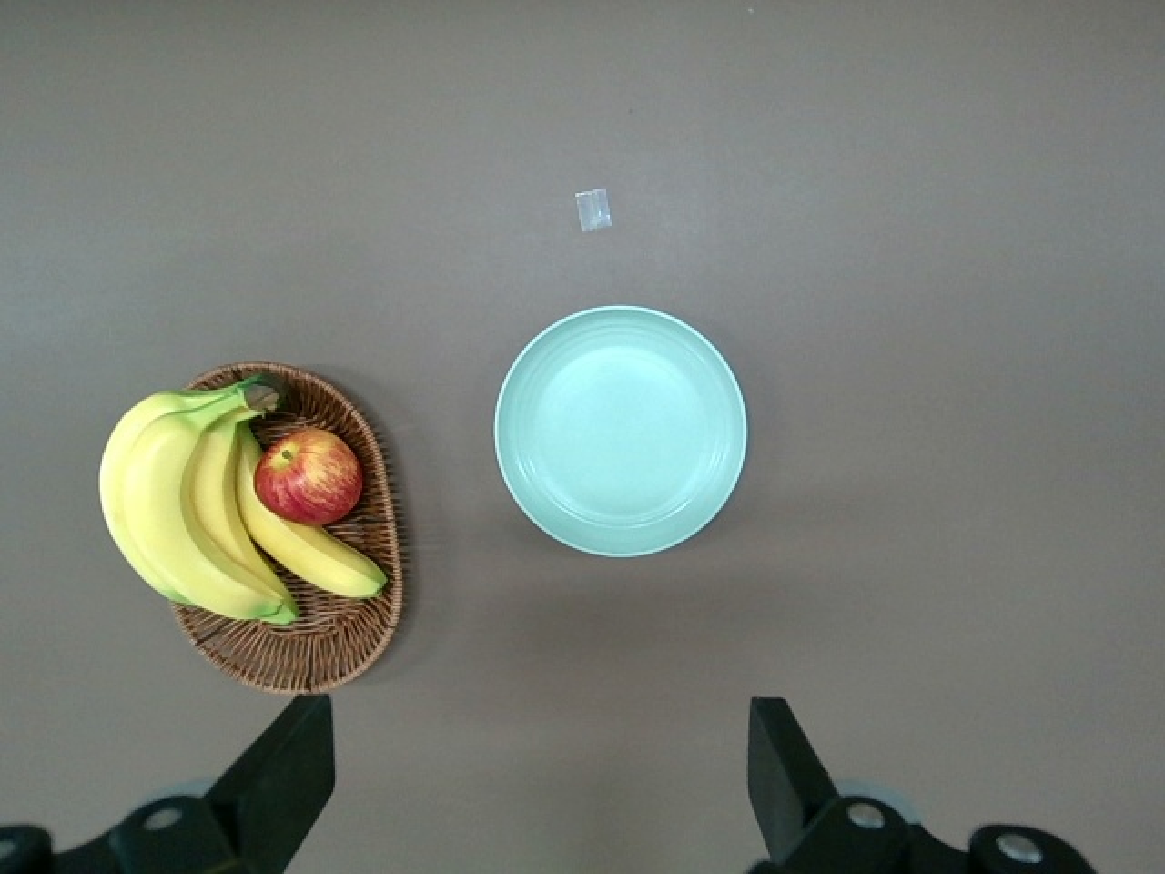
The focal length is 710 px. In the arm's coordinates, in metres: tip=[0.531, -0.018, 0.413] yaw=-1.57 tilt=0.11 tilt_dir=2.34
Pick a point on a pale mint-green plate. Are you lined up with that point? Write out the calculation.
Pale mint-green plate: pixel (621, 423)
Where the gripper would land: (615, 438)
Offset right in the image: about 0.005 m
Offset up in the image: about 0.013 m
Image right, in the arm's axes = (cos(yaw), sin(yaw)) = (cos(-1.57), sin(-1.57)) = (0.001, -1.000)
Image up, in the arm's axes = (-sin(yaw), cos(yaw)) = (1.000, 0.001)
Move = offset right * image right + offset up * image up = 0.005 * (0.001, -1.000) + 0.013 * (1.000, 0.001) = (0.013, -0.005) m
Target = tip + move = (0.531, -0.018) + (0.013, -0.005) = (0.544, -0.023) m
Length of the move = sqrt(0.013^2 + (-0.005)^2) = 0.014 m
Lined up (within 0.02 m)? 0.014 < 0.02, so yes
